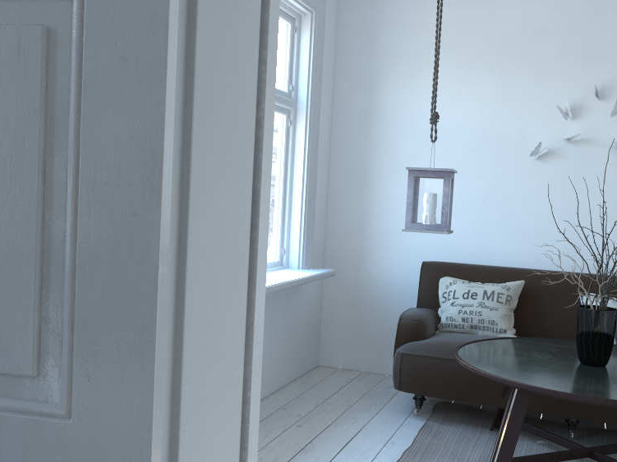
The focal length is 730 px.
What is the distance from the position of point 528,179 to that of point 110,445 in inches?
162

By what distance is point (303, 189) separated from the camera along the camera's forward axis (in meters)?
4.60

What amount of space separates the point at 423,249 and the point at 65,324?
4.10 m

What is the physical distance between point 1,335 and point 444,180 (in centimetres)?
277

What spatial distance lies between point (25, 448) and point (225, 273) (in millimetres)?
391

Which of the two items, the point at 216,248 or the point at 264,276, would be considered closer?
the point at 216,248

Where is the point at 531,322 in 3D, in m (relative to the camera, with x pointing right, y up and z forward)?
(1.36, -0.56, 4.44)

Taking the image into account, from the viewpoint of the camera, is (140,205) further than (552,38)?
No

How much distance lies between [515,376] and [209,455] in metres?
2.20

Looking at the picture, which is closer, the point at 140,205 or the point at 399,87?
the point at 140,205

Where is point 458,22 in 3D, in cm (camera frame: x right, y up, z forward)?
(99, 138, 485)

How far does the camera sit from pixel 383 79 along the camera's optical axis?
5.03 meters

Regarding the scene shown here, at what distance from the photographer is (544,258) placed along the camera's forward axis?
4692 mm

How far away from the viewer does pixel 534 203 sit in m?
4.71

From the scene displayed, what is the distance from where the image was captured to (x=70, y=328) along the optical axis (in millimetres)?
1015

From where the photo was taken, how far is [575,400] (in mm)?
2842

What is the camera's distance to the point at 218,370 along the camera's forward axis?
1.18 m

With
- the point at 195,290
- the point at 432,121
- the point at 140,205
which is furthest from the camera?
the point at 432,121

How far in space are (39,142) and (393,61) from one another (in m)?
4.23

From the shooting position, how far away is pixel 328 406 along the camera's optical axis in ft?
13.9

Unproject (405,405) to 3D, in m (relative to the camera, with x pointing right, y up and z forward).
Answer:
(0.58, -1.04, 4.33)

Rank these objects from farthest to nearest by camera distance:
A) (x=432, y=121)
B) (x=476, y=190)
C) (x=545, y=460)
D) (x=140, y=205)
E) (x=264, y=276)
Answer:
(x=476, y=190), (x=432, y=121), (x=545, y=460), (x=264, y=276), (x=140, y=205)

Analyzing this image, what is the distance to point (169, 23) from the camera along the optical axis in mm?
971
